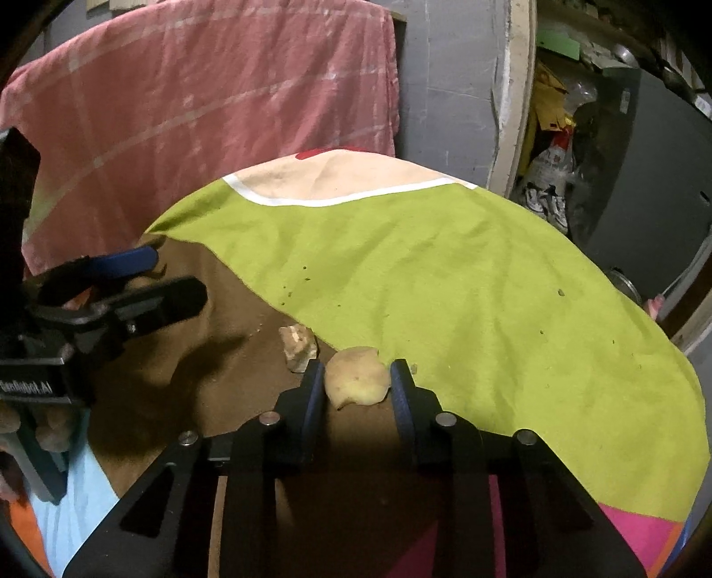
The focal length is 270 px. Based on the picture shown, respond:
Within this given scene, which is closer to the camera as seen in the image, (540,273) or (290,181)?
(540,273)

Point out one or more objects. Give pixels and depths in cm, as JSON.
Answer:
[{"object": "tan peel scrap", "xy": [356, 377], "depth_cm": 11.4}, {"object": "pink towel", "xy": [200, 98], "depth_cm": 18.3}]

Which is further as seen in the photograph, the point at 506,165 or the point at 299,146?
the point at 506,165

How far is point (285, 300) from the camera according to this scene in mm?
158

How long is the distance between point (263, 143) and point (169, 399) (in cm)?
28.3

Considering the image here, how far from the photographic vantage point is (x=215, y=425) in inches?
4.08

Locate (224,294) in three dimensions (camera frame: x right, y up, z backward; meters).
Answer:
(-0.079, 0.001, -0.155)

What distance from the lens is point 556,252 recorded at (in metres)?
0.164

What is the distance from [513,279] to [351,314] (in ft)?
0.336

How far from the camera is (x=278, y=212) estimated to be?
7.80 inches

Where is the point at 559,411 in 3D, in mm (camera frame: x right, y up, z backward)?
(98, -55, -94)

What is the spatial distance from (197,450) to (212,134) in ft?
0.926

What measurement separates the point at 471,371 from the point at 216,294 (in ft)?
0.485

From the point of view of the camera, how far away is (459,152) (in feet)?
1.628

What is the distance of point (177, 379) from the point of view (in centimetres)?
11.6

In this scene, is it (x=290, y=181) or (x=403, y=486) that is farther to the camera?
(x=290, y=181)

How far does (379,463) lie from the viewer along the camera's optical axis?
9.4cm

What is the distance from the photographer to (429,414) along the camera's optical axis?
8.3cm
